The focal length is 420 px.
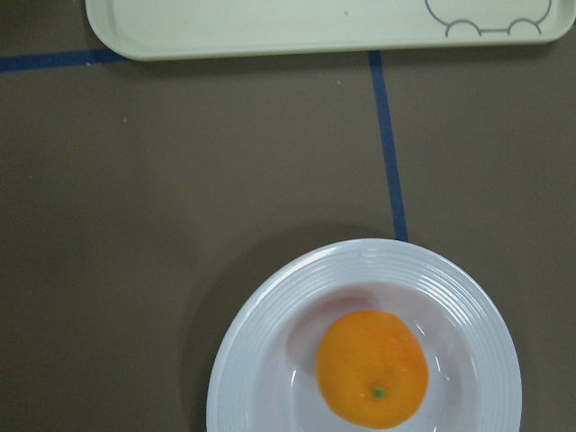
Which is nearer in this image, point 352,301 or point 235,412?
point 235,412

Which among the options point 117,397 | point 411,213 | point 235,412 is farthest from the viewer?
point 411,213

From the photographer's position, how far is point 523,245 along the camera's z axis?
0.34 m

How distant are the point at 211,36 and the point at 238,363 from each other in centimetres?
22.9

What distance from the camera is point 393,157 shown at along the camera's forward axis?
1.073ft

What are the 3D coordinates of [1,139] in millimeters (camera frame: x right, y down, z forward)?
(-196, -53, 284)

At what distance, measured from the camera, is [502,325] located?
0.30 meters

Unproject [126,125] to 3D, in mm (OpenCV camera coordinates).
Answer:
(-115, -65, 297)

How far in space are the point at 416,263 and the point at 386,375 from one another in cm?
7.8

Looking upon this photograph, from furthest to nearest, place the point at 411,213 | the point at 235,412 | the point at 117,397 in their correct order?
the point at 411,213 → the point at 117,397 → the point at 235,412

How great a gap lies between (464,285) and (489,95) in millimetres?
160

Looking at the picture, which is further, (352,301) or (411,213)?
(411,213)

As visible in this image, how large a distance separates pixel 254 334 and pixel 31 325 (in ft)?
0.51

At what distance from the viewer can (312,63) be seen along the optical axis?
0.32m

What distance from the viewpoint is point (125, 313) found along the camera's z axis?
0.963 feet

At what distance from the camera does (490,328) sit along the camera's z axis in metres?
0.30

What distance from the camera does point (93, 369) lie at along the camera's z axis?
11.40 inches

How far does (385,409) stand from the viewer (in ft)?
0.85

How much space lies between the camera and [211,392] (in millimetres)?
268

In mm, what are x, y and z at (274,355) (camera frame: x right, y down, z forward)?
(-9, 94, 283)

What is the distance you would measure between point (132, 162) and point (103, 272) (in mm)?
80

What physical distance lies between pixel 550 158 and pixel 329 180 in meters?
0.19

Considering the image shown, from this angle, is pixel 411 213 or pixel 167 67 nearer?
pixel 167 67
